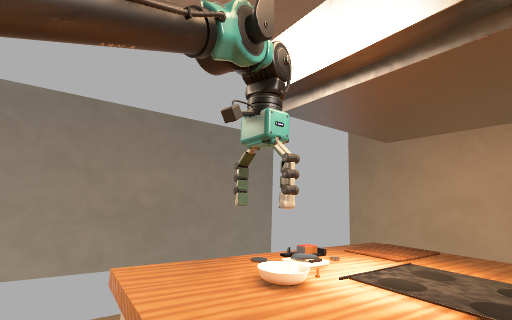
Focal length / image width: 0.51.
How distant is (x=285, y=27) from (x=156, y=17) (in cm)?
265.1

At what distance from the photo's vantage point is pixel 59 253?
4328 mm

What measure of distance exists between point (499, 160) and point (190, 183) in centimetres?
491.4

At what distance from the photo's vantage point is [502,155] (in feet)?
9.600

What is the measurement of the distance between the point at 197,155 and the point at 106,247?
7.864 feet

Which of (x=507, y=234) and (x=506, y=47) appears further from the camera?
(x=507, y=234)

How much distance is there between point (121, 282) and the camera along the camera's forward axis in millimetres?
1106

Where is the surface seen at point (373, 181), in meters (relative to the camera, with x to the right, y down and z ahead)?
(1.788, 0.327, 4.116)

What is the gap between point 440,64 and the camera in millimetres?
826

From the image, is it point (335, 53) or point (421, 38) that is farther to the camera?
point (335, 53)

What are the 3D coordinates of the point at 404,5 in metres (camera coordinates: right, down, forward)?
(0.421, -0.438, 0.767)

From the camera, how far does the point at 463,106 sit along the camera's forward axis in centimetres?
115.9

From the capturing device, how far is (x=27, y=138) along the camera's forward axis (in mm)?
4247

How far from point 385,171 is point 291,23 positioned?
8.420 feet

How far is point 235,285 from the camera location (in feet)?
3.673

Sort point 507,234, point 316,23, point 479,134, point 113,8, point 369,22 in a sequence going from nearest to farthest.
point 113,8 < point 369,22 < point 316,23 < point 507,234 < point 479,134

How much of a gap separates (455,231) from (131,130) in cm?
529.8

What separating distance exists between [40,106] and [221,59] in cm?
533.3

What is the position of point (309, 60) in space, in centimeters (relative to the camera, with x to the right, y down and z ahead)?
(21.0, -39.0, 106.1)

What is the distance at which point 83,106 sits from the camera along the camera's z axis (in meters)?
4.729

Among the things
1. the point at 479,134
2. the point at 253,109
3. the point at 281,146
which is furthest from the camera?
the point at 479,134

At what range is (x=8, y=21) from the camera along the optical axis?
0.189 metres

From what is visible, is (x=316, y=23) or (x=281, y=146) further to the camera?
(x=316, y=23)
